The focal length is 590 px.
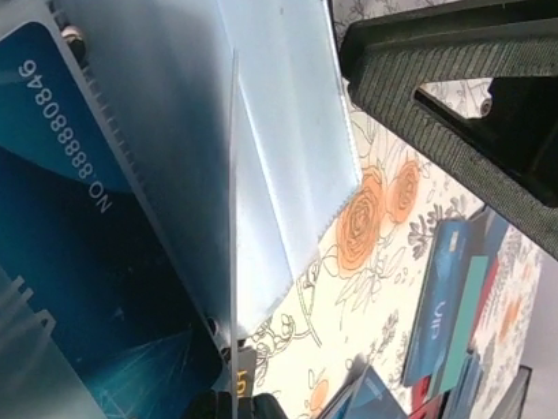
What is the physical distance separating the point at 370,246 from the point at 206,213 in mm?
120

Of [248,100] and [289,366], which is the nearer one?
[248,100]

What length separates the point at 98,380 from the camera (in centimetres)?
9.9

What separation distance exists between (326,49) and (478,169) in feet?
0.18

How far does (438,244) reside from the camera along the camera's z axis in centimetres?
29.9

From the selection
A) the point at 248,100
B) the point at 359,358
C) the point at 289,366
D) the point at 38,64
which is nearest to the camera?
the point at 38,64

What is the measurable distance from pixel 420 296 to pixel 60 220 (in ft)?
0.79

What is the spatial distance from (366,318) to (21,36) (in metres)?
0.19

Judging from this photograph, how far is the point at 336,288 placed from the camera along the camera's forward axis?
0.21 m

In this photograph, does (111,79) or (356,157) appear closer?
(111,79)

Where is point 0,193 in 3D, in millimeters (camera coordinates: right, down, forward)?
(-38, -2, 77)

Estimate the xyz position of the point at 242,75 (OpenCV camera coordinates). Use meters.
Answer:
(-0.008, -0.027, 0.120)

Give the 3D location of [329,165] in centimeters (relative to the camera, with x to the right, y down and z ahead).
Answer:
(1.3, -1.2, 15.8)

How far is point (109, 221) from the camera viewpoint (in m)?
0.09

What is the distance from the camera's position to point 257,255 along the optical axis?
0.14m

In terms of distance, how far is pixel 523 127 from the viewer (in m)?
0.18

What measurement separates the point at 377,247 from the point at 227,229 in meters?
0.12

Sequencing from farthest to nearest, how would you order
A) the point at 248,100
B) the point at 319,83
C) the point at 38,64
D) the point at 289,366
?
the point at 289,366 → the point at 319,83 → the point at 248,100 → the point at 38,64

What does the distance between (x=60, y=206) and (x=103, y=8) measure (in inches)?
1.21

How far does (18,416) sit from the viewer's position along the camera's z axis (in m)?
0.09

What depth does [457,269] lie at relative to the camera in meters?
0.33

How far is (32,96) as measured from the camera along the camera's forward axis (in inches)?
3.06
